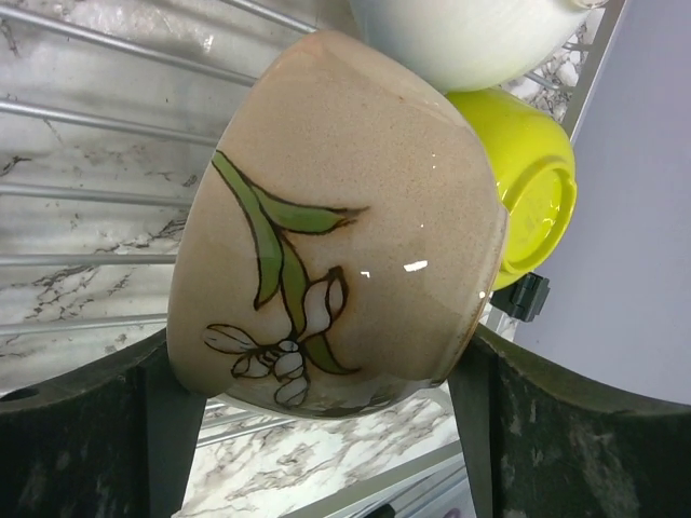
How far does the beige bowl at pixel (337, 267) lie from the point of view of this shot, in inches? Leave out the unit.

3.4

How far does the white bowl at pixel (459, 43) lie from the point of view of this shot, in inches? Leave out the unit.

5.8

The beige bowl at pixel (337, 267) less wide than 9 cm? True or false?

True

